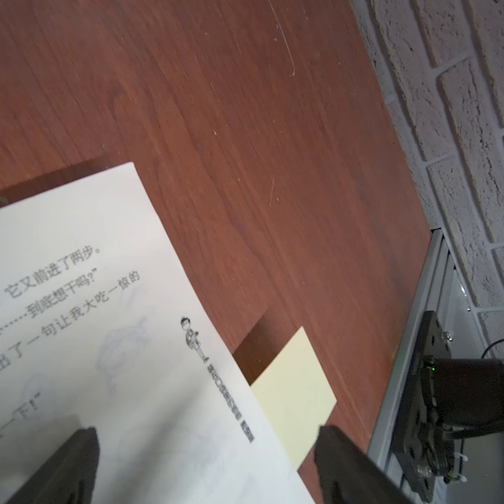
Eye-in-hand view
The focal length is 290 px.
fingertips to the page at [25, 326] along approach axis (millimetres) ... 16
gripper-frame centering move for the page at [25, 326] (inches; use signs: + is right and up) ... [-2.4, 1.1]
